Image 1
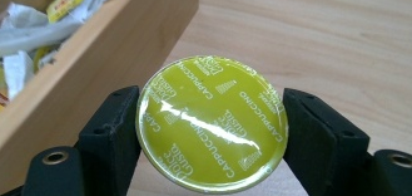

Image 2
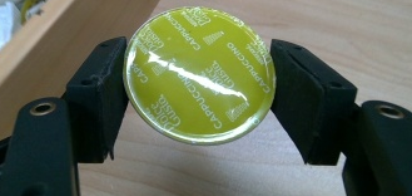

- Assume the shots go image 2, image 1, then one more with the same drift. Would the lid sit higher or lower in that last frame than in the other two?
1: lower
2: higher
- 1
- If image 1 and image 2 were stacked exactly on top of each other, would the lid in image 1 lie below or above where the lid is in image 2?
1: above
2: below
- 2
